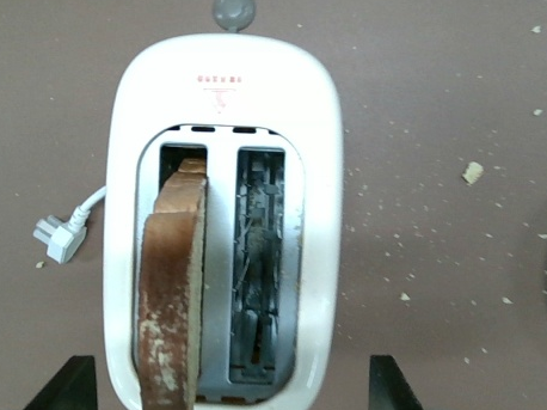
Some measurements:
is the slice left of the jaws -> Yes
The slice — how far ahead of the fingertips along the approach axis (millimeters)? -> 11
